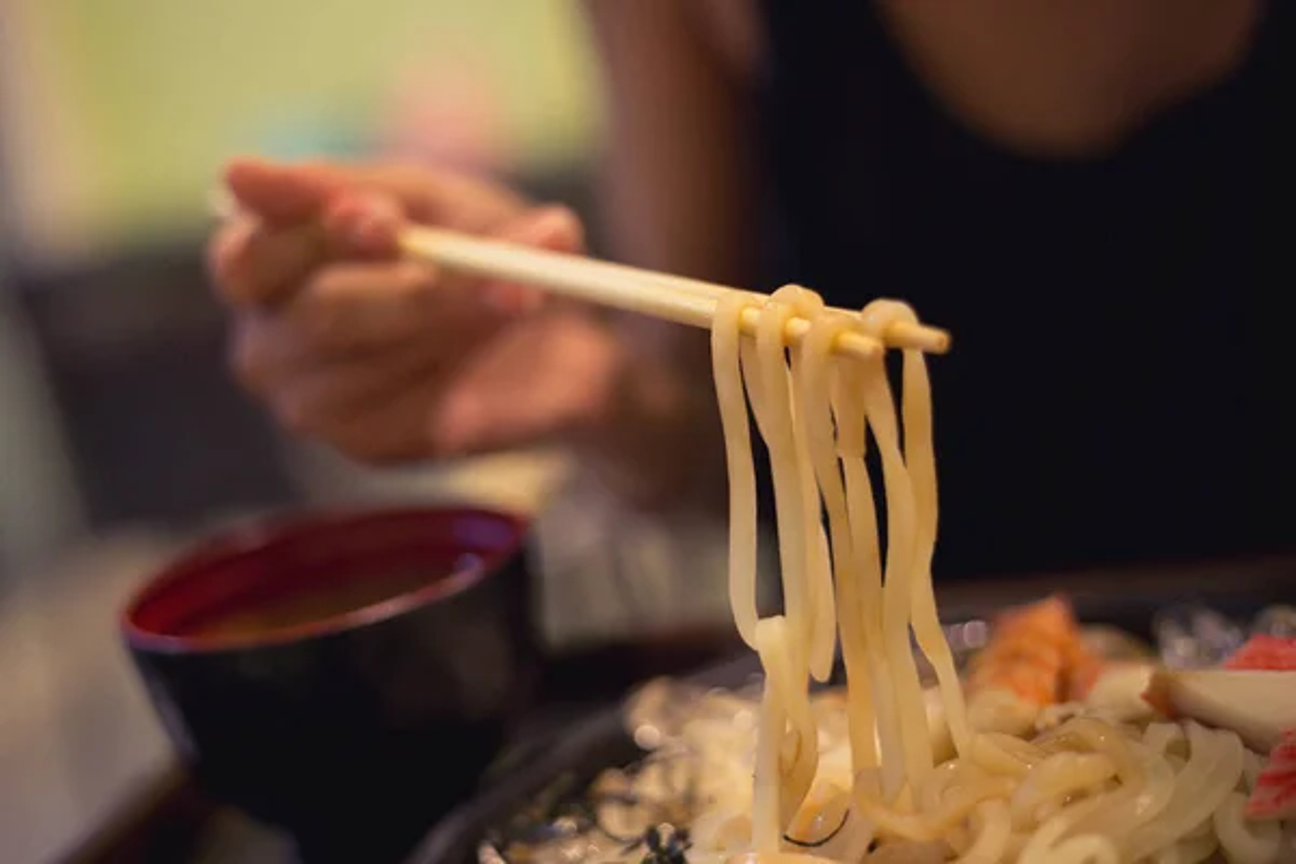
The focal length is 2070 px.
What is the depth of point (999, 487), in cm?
81.5
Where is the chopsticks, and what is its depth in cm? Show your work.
Position in the image: (618, 288)
Edge pixels: (210, 204), (942, 353)
Apparent span = √((942 − 210)² + (353 − 204)²) = 747 px
True span ≈ 18.0 cm
Distance = focal length × true span / apparent span = 2070 × 18.0 / 747 = 49.9 cm
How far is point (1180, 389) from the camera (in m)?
0.79
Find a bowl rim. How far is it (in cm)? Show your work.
Position in the image: (292, 532)
Edge pixels: (119, 614), (525, 536)
Apparent span = √((525 − 119)² + (614 − 536)²) = 413 px
True span ≈ 11.6 cm
Distance = focal length × true span / apparent span = 2070 × 11.6 / 413 = 58.1 cm
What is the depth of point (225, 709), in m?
0.53
